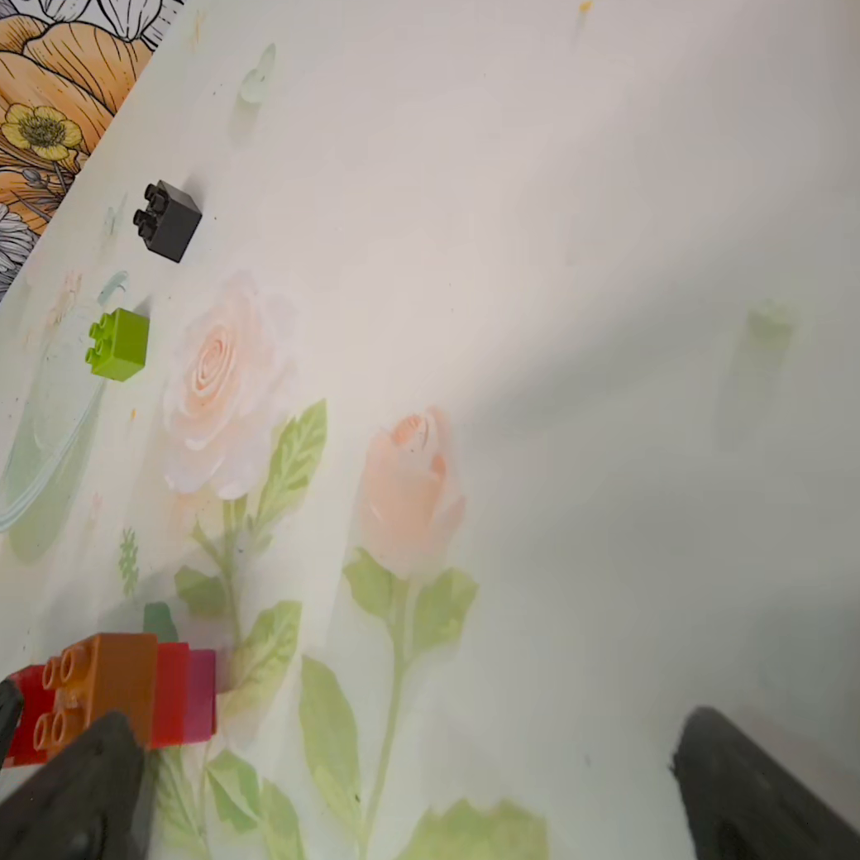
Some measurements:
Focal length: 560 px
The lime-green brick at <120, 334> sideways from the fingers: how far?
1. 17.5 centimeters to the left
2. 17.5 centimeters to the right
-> 1. 17.5 centimeters to the left
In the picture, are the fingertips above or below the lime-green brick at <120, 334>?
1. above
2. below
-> 2. below
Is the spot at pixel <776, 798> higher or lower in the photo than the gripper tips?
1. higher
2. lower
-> 2. lower
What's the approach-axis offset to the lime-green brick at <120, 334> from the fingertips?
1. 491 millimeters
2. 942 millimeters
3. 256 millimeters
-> 3. 256 millimeters
